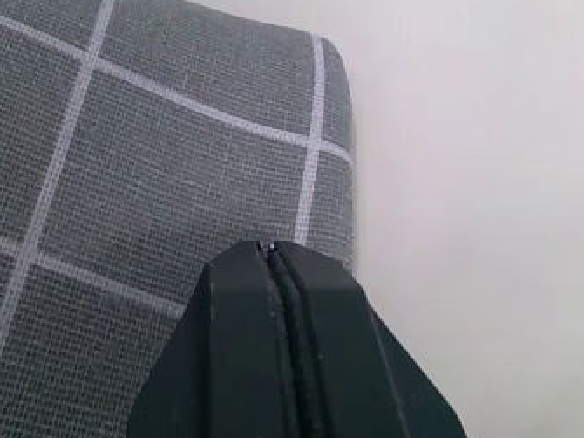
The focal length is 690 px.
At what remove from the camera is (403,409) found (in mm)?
66

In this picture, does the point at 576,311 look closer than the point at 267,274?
No

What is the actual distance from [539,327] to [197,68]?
2.96 inches

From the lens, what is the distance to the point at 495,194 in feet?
0.47

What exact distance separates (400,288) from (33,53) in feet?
0.23

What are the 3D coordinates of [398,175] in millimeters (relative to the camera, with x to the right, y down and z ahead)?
(20, -8, 133)

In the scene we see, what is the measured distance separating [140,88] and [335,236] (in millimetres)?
39

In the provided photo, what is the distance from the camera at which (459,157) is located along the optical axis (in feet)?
0.47

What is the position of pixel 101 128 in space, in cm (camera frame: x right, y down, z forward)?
(-2.8, -1.4, 10.0)

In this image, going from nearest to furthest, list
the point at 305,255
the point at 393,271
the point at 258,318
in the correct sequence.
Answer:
the point at 258,318, the point at 305,255, the point at 393,271

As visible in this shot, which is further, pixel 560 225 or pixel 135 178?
pixel 560 225

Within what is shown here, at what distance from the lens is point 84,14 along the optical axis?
11.0cm

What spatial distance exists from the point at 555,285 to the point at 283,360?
0.09 metres

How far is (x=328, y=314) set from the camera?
2.85 inches

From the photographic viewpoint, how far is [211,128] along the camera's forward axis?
0.359ft

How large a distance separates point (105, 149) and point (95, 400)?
0.04 meters

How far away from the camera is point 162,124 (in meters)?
0.11

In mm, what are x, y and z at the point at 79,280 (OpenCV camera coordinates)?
(-28, 8, 89)

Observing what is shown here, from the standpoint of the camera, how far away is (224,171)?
4.21 inches

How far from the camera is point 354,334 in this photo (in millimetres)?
70

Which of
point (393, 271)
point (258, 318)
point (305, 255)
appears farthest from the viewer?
point (393, 271)

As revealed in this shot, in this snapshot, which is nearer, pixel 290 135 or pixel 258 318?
pixel 258 318
